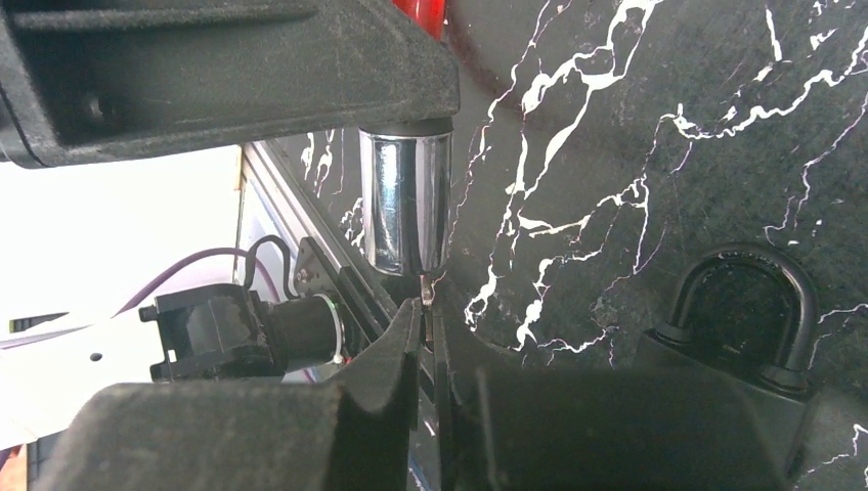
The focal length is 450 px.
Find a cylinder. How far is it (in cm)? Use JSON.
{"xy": [407, 147], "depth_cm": 10.6}
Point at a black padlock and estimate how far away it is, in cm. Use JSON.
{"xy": [779, 389], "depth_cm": 13.6}
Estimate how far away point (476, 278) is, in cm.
26.6
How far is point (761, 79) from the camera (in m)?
0.15
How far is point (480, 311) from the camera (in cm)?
26.7
